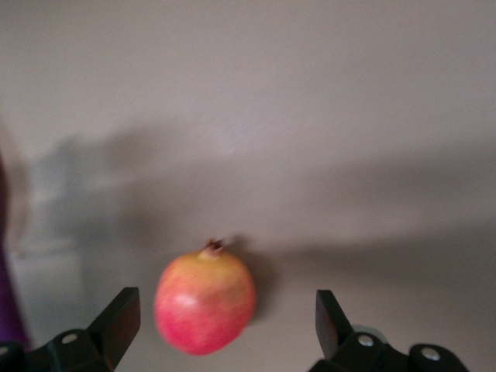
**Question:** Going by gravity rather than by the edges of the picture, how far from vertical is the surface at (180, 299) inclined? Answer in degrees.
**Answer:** 81 deg

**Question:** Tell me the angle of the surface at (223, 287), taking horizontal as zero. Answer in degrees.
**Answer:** 45 deg

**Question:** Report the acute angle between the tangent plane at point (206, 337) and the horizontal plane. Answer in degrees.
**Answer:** 25 deg

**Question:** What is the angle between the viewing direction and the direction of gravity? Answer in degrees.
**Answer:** 19 deg

